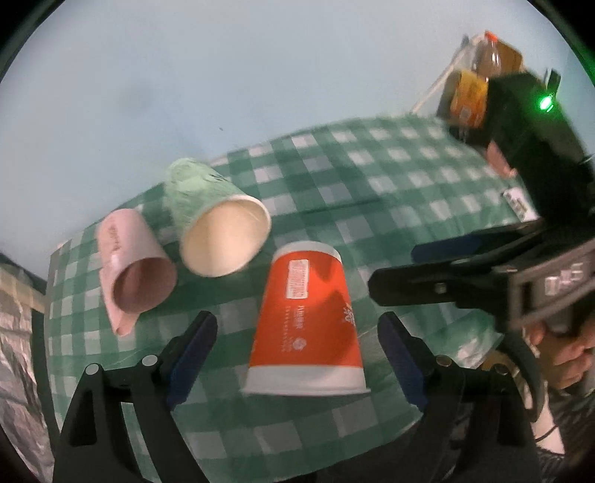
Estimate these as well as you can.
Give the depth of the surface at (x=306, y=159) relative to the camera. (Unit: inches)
11.9in
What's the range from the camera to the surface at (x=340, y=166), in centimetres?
29.5cm
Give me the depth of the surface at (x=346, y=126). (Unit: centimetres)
34.5cm
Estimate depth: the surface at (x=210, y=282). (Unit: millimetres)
218mm
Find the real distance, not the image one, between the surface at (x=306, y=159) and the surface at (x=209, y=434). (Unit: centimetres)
34.7cm
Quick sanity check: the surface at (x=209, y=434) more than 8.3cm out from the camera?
yes
